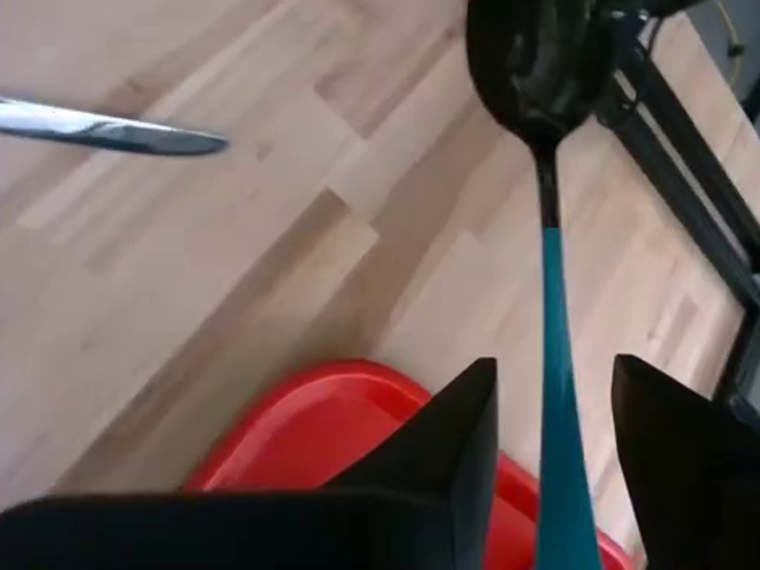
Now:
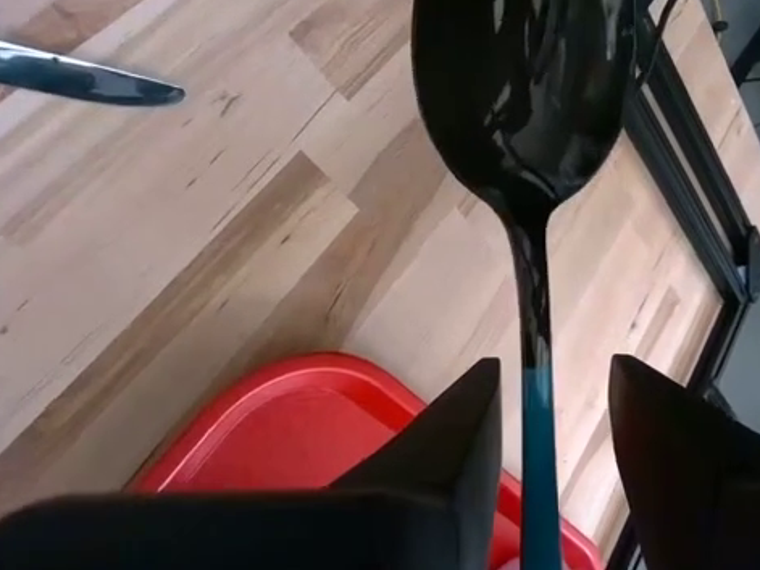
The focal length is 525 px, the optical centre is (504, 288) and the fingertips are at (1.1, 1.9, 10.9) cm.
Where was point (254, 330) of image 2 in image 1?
[290, 343]
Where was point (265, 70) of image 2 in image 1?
[293, 119]
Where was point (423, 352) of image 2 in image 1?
[444, 360]
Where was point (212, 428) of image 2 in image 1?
[252, 431]
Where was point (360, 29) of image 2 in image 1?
[374, 78]
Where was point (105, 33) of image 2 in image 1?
[166, 99]
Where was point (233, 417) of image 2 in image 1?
[271, 420]
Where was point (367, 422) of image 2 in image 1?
[390, 424]
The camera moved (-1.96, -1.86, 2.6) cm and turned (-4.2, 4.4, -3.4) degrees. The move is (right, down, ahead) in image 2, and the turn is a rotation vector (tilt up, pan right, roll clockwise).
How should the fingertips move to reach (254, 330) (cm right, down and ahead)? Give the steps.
In image 1: (290, 343)
Lens distortion: small
With the camera's turn undone = (290, 343) rotated by (4.2, -4.4, 3.4) degrees = (241, 291)
Disparity in y = 291 - 330 = -39 px
Pixels from centre = 291 - 288 = 3 px
Depth = (focal length * move down - pixels from centre * move ahead) / disparity = (525 * (-1.86) - 3 * 2.6) / (-39) = (-976.5 - 7.8) / (-39) = -984.3 / (-39) = 25.2 cm
Right of the camera = (x - centre x) * depth / focal length = (254 - 504) * 25.2 / 525 = -12.0 cm
Down from the camera = (y - centre y) * depth / focal length = (330 - 288) * 25.2 / 525 = 2.0 cm
From the fingertips = (right, down, depth) - fingertips = (-12.0, 2.0, 25.2) - (1.1, 1.9, 10.9) = (-13.1, 0.1, 14.3) cm
Between the fingers? no
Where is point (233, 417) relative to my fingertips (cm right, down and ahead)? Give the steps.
In image 1: (271, 420)
Lens distortion: small
With the camera's turn undone = (271, 420) rotated by (4.2, -4.4, 3.4) degrees = (218, 369)
Disparity in y = 369 - 417 = -48 px
Pixels from centre = 369 - 288 = 81 px
Depth = (focal length * move down - pixels from centre * move ahead) / disparity = (525 * (-1.86) - 81 * 2.6) / (-48) = (-976.5 - 210.6) / (-48) = -1187.1 / (-48) = 24.7 cm
Right of the camera ~ -12.9 cm
Down from the camera ~ 6.1 cm
From the fingertips = (right, down, depth) - fingertips = (-12.9, 6.1, 24.7) - (1.1, 1.9, 10.9) = (-14.0, 4.2, 13.8) cm
Between the fingers? no
